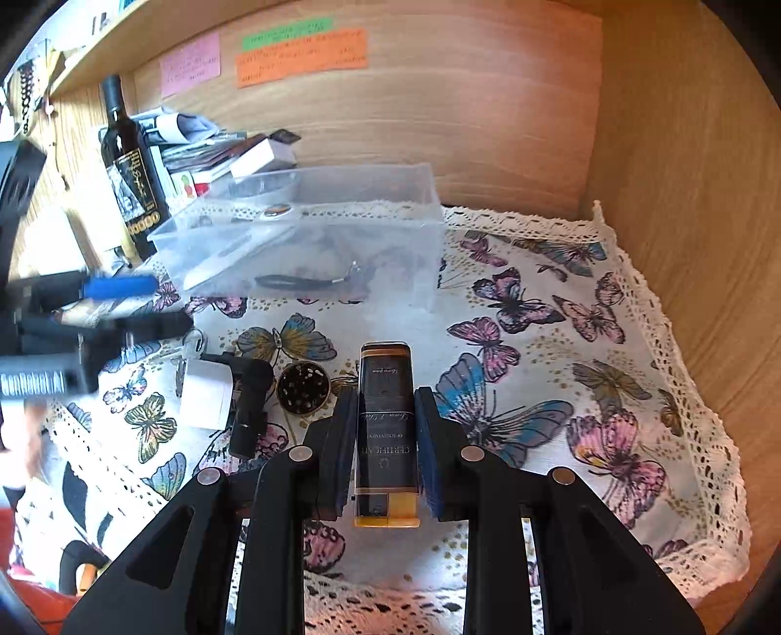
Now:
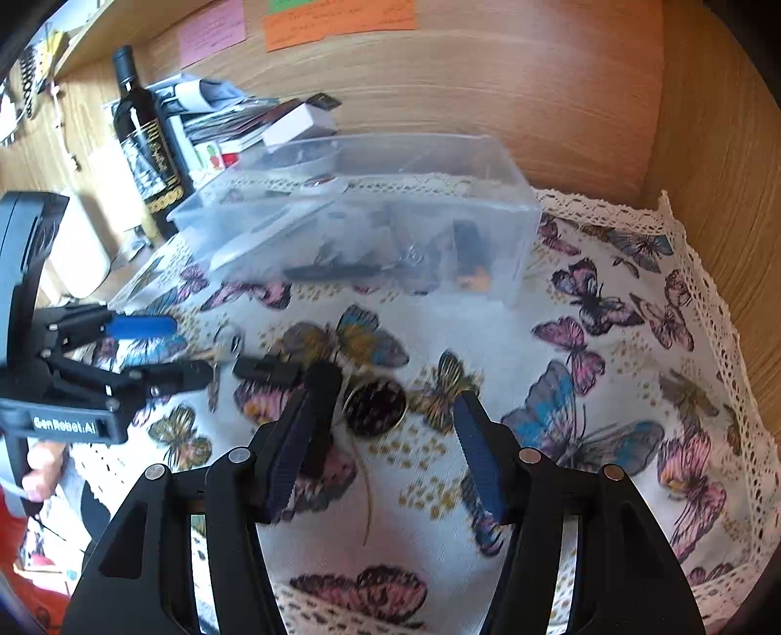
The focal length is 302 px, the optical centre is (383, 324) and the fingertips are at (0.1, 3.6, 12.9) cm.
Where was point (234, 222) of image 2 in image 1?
[203, 244]
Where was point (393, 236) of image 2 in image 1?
[338, 256]
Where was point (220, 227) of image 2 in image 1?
[191, 249]
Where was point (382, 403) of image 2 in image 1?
[311, 387]
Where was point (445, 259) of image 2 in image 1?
[378, 274]
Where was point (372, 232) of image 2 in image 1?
[321, 253]
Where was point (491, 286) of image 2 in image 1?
[413, 294]
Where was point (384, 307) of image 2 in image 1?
[320, 315]
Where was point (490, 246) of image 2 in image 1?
[415, 262]
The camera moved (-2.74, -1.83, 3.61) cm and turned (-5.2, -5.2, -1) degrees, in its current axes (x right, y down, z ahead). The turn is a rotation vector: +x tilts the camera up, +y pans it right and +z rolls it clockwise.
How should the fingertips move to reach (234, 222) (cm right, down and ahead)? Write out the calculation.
Same point in image 1: (203, 244)
Lens distortion: too large to triangulate
Depth: about 17.5 cm
Right of the camera: about -10.0 cm
Down from the camera: about -6.8 cm
From the fingertips = (right, down, depth) - fingertips = (-10.0, -6.8, 17.5) - (0.1, 3.6, 12.9) = (-10.1, -10.4, 4.6) cm
Would the fingertips close on that exact spot? no
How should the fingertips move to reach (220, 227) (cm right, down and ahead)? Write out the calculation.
Same point in image 1: (191, 249)
Lens distortion: too large to triangulate
Depth: about 18.0 cm
Right of the camera: about -11.4 cm
Down from the camera: about -6.7 cm
From the fingertips = (right, down, depth) - fingertips = (-11.4, -6.7, 18.0) - (0.1, 3.6, 12.9) = (-11.5, -10.3, 5.1) cm
Would the fingertips close on that exact spot? no
